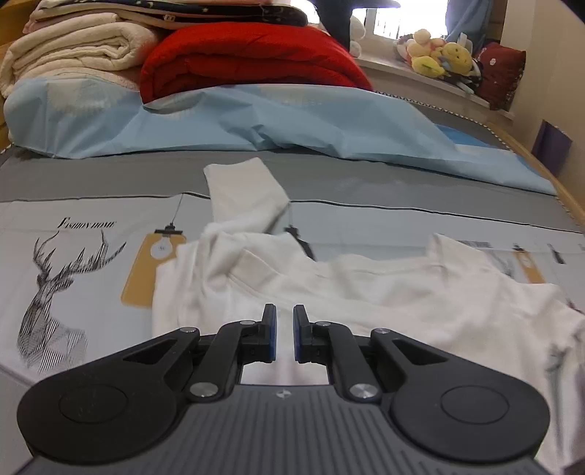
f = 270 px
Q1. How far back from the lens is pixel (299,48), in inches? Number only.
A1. 18

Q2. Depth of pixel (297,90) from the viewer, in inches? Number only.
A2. 20

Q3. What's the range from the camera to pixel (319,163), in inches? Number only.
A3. 20

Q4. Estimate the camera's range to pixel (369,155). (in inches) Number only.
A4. 20

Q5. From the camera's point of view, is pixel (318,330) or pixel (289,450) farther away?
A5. pixel (318,330)

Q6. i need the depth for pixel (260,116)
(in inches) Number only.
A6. 20

